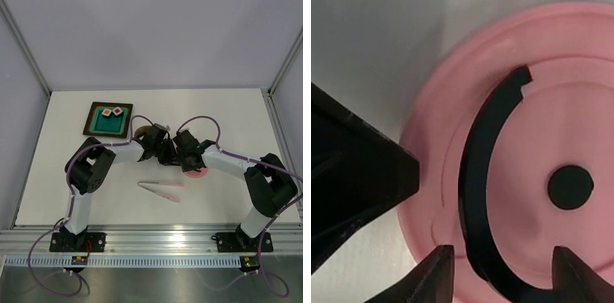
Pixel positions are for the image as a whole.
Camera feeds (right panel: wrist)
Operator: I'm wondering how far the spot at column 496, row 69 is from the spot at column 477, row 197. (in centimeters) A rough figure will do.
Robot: 4 centimeters
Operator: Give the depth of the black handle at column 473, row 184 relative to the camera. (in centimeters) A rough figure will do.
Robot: 14 centimeters
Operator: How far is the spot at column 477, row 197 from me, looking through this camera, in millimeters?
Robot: 144 millimeters
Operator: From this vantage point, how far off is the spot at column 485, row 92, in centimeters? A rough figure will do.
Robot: 15 centimeters
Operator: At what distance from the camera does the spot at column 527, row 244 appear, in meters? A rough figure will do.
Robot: 0.16 meters
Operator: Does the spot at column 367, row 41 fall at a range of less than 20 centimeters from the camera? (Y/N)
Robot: Y
